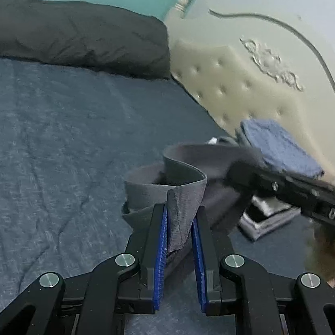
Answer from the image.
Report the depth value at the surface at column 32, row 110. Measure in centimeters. 65.2 cm
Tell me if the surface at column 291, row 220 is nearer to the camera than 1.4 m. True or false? true
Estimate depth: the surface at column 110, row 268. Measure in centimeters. 7.6 cm
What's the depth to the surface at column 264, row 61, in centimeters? 97.5 cm
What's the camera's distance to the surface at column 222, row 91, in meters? 1.128 m
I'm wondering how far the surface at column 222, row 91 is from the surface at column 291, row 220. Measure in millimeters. 662 mm
